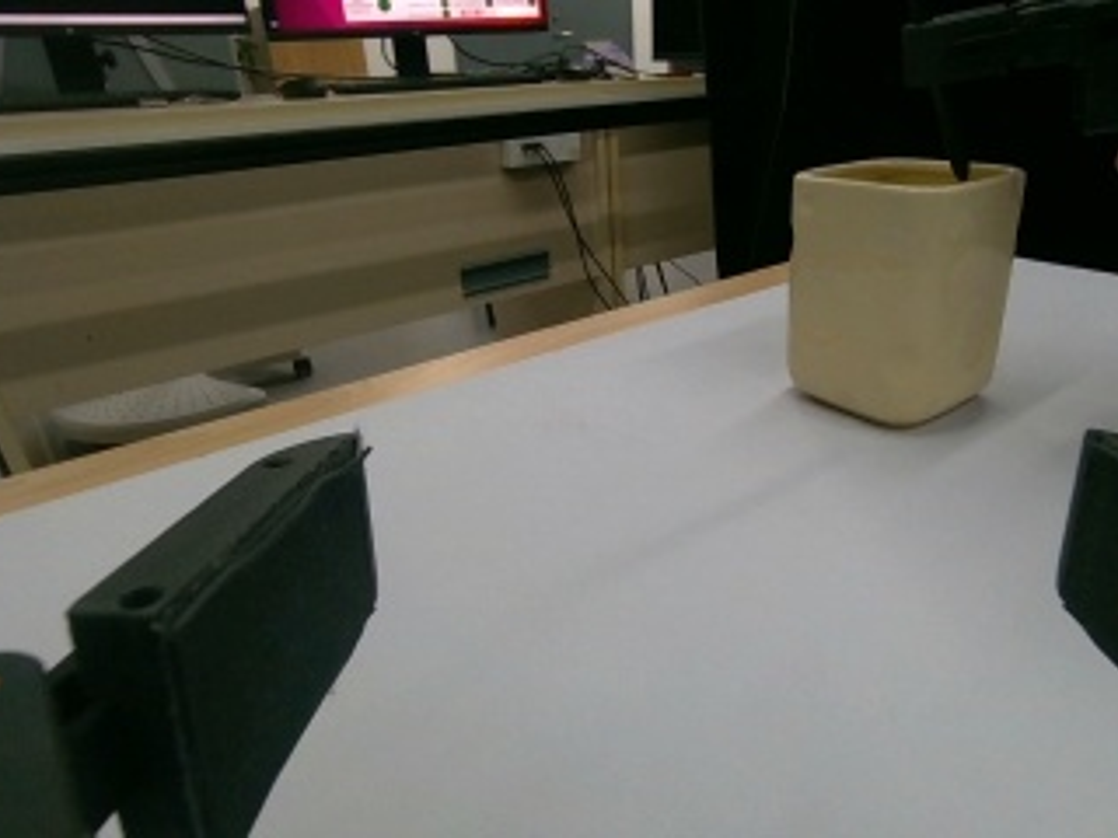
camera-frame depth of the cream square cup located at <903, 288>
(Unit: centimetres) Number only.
31.7
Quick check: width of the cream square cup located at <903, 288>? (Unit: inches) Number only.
3.8
